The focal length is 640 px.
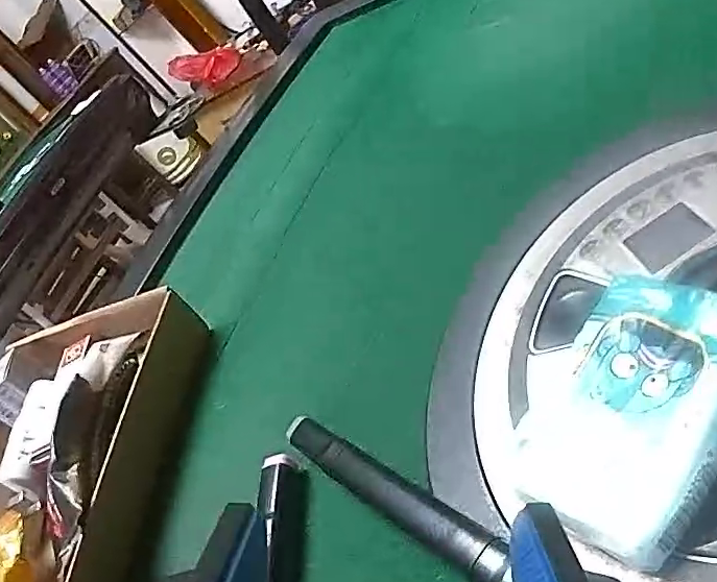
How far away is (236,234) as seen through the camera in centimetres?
42.8

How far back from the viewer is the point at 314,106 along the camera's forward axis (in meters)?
0.494

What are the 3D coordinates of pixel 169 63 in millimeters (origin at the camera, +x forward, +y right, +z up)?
(2535, -798, 978)

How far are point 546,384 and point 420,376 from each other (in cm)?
5.5

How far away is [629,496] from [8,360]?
39.2cm

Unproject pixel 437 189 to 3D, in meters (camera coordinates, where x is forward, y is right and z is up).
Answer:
(0.317, 0.039, 0.051)

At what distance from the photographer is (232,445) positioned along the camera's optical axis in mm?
287

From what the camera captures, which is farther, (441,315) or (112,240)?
(112,240)

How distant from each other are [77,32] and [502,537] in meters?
3.384

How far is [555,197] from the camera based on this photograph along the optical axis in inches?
10.26

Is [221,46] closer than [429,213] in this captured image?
No

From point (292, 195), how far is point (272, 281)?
0.077 meters

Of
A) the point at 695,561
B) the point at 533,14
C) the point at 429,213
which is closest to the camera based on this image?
the point at 695,561

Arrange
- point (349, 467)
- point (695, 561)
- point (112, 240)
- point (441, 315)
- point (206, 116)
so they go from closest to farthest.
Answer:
point (695, 561) → point (349, 467) → point (441, 315) → point (112, 240) → point (206, 116)

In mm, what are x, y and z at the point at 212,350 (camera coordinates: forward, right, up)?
(350, -81, -32)

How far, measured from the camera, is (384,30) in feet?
1.703

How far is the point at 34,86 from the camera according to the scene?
2845 millimetres

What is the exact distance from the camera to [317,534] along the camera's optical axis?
22.3 centimetres

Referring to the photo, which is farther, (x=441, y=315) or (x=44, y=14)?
(x=44, y=14)

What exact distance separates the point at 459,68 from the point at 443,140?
77 mm

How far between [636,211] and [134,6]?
9.492 ft

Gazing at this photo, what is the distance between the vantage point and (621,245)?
8.74 inches

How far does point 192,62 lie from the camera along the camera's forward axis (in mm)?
2517
